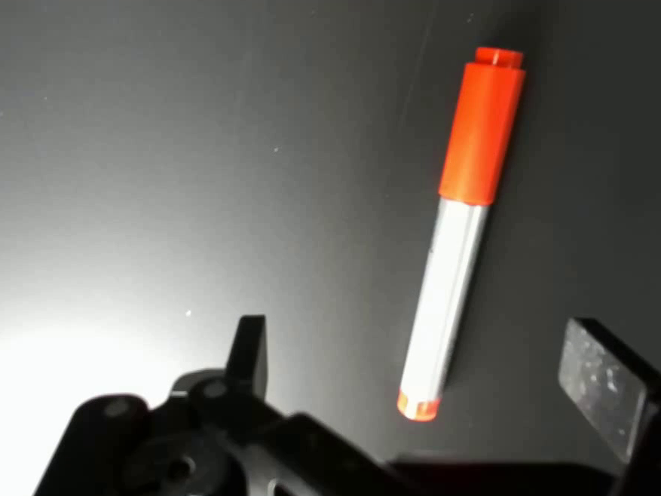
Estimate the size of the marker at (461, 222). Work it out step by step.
Real size ≈ 13.9 cm
Opposite edges: (418, 421), (499, 49)
Apparent size = √((499 - 418)² + (421 - 49)²) = 381 px
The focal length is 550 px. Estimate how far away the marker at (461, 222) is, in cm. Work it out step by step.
Distance = focal length × real size / apparent size = 550 × 13.9 / 381 = 20.1 cm
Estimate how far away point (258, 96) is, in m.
0.195
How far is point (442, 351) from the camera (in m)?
0.212
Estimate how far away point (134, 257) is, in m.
0.220
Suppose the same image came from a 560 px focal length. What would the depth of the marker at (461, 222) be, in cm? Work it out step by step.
Distance = focal length × real size / apparent size = 560 × 13.9 / 381 = 20.4 cm
